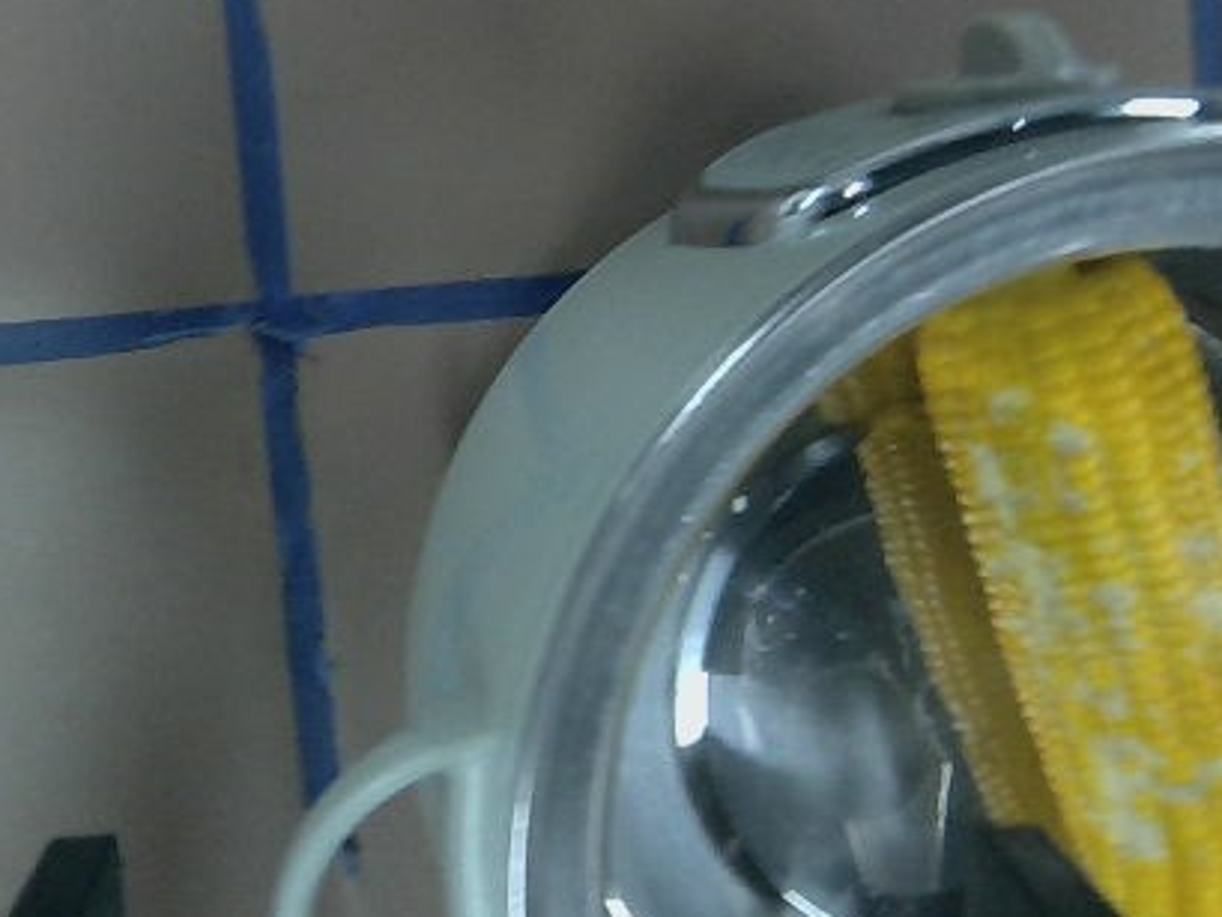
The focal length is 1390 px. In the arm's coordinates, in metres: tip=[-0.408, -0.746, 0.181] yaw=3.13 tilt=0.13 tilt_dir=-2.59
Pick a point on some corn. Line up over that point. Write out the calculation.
Corn: at (1047, 473)
Spot straight below the gripper: (462, 702)
Offset right in the picture: about 0.115 m
Offset up in the picture: about 0.031 m
Picture right, in the arm's axes = (cos(yaw), sin(yaw)) = (cos(3.13), sin(3.13)) = (-1.000, 0.012)
Picture up, in the arm's axes = (-sin(yaw), cos(yaw)) = (-0.012, -1.000)
Move = offset right * picture right + offset up * picture up = 0.115 * (-1.000, 0.012) + 0.031 * (-0.012, -1.000) = (-0.115, -0.030) m
New position = tip + move = (-0.408, -0.746) + (-0.115, -0.030) = (-0.523, -0.776) m
Distance to move = sqrt((-0.115)^2 + (-0.030)^2) = 0.119 m
Lined up before the move (within 0.02 m)? 0.119 >= 0.02, so no
